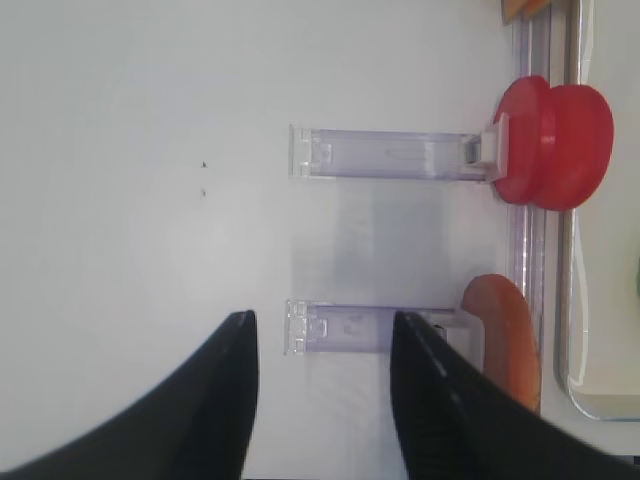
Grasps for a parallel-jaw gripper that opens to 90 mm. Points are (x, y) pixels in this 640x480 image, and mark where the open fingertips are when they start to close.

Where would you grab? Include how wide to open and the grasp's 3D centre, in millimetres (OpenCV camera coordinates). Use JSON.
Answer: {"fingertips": [[538, 215], [543, 72]], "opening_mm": 90, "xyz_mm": [139, -47, 312]}

